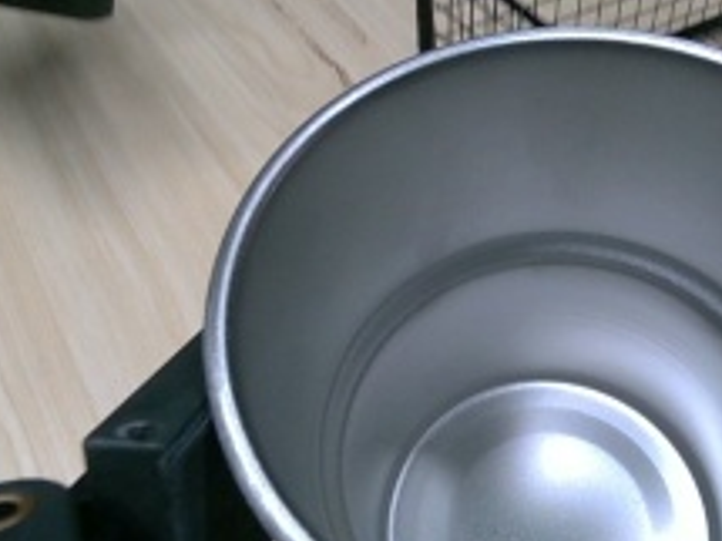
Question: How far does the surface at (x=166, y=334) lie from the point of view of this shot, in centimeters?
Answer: 28.6

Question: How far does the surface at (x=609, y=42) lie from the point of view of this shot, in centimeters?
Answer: 8.5

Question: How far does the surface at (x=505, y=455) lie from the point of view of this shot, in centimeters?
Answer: 11.5

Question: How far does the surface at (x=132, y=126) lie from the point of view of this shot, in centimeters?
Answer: 36.2

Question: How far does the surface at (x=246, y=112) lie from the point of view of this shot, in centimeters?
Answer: 36.2

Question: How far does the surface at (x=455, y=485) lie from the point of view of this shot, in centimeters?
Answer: 11.3

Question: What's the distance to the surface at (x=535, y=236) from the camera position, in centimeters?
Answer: 10.1

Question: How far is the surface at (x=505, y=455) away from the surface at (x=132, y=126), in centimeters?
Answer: 29.3

